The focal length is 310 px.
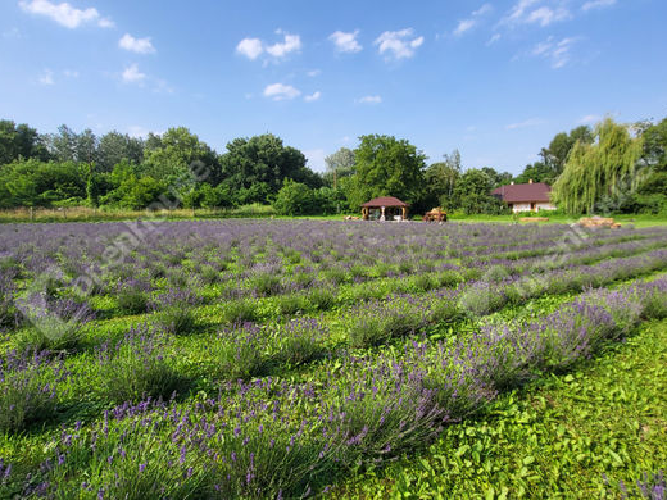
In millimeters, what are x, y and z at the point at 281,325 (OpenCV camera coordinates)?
(-691, 1001, 4113)

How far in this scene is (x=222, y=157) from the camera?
53119 millimetres

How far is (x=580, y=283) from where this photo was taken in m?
6.11

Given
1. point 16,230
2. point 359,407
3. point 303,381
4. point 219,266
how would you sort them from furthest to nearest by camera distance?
point 16,230
point 219,266
point 303,381
point 359,407

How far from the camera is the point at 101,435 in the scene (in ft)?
6.17

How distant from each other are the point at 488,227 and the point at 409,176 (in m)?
29.7

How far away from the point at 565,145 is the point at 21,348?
80.3m

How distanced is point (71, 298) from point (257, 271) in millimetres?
3009

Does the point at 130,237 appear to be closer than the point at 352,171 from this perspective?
Yes

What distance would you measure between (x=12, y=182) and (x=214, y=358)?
43.9 m

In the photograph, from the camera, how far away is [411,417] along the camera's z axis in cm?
202

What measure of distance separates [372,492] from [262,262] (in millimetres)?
6845

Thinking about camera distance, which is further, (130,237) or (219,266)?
(130,237)

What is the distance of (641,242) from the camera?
39.2ft

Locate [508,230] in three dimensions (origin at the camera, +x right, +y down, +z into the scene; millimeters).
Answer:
(9697, -1104, 16985)

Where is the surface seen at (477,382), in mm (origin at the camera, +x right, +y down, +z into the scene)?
(1161, 1066, 2467)

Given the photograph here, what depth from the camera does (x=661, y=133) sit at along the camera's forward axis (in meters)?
36.1

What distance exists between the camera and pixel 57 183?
38.4 metres

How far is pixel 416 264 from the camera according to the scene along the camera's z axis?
795 cm

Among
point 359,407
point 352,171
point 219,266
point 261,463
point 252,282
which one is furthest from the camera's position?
point 352,171

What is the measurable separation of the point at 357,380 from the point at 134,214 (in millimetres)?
35896

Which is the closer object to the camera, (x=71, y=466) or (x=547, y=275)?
(x=71, y=466)

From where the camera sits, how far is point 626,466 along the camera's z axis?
6.56 feet
